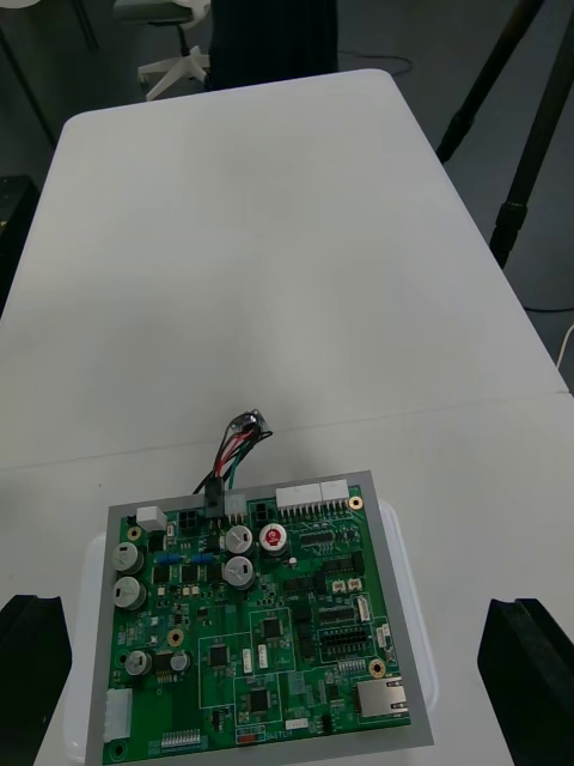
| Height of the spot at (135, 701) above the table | 153 mm |
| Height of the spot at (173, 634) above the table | 154 mm |
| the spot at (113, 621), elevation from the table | 155 mm |
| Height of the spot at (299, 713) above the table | 153 mm |
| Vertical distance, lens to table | 475 mm |
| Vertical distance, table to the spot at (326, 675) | 153 mm |
